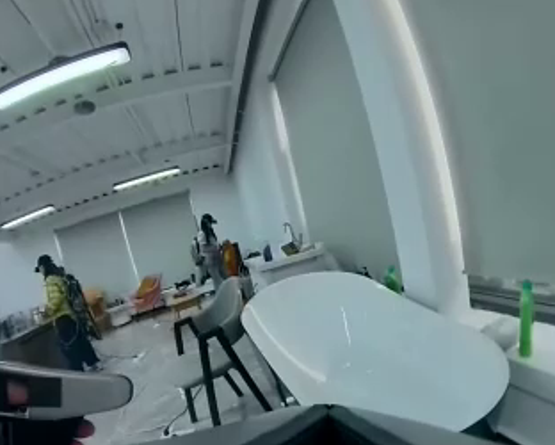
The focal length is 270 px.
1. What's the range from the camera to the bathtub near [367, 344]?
The bathtub near [367, 344] sits about 1.2 metres away.
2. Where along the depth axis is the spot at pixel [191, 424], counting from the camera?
It's 1.3 metres away.
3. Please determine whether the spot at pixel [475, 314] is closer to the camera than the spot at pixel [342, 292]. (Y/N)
Y
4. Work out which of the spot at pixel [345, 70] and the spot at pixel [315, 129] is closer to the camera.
the spot at pixel [345, 70]
